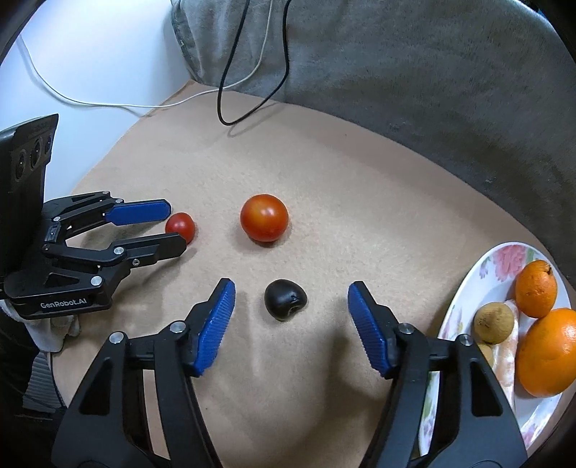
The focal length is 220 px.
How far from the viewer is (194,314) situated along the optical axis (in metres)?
0.081

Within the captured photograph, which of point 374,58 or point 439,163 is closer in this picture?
point 374,58

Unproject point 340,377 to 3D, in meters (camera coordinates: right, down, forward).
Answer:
(0.029, 0.086, 0.103)

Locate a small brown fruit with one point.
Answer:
(494, 323)

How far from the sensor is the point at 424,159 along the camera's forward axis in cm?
17.9

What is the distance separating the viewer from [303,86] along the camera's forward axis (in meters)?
0.213

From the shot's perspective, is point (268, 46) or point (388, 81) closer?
point (388, 81)

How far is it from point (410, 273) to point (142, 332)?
195mm

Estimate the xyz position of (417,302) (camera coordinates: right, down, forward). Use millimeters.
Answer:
(82, 48, 119)

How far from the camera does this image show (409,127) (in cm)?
17.0

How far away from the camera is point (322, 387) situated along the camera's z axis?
0.101 meters

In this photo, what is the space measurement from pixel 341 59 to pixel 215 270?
211 millimetres

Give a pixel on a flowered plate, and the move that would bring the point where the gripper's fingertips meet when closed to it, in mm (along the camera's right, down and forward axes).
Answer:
(464, 288), offset (97, -2, -38)

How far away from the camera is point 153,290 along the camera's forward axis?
141mm

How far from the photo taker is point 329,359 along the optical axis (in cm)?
10.9

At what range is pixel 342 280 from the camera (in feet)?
0.437

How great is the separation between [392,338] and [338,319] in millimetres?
56

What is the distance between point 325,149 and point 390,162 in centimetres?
6.1

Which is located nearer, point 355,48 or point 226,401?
point 226,401
